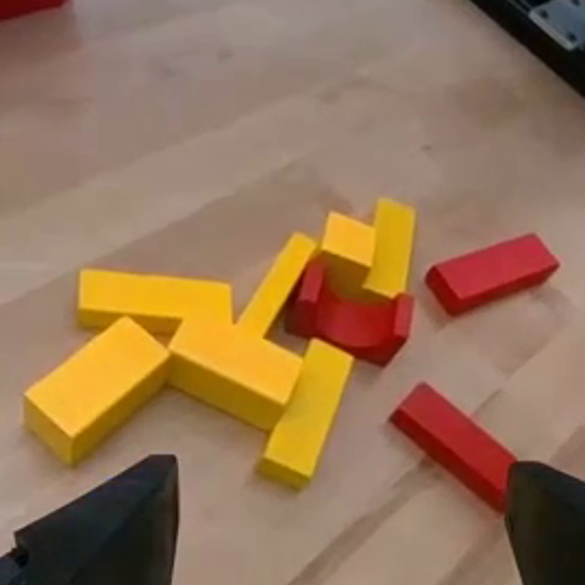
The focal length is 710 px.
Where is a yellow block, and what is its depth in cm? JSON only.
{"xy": [98, 388], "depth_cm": 30.2}
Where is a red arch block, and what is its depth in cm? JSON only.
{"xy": [364, 327], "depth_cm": 38.1}
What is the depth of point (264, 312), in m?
0.351
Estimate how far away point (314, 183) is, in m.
0.442
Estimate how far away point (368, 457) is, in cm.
35.5
